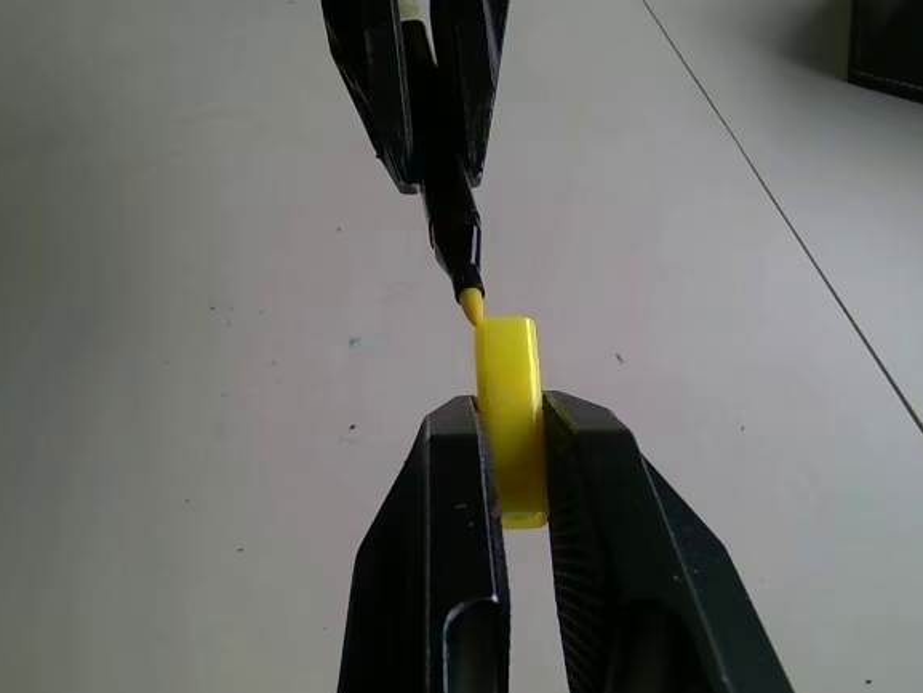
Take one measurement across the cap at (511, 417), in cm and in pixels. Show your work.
Actual size ≈ 3.2 cm
Endpoints: (505, 317), (518, 528)
Apparent size = sqrt((518 - 505)^2 + (528 - 317)^2) = 211 px
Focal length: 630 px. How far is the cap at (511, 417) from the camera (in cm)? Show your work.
Depth = focal length * actual size / apparent size = 630 * 3.2 / 211 = 9.6 cm
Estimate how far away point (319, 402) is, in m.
0.224
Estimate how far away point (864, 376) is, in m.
0.247
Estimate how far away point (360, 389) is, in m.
0.228
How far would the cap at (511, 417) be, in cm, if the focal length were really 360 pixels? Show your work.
Depth = focal length * actual size / apparent size = 360 * 3.2 / 211 = 5.5 cm
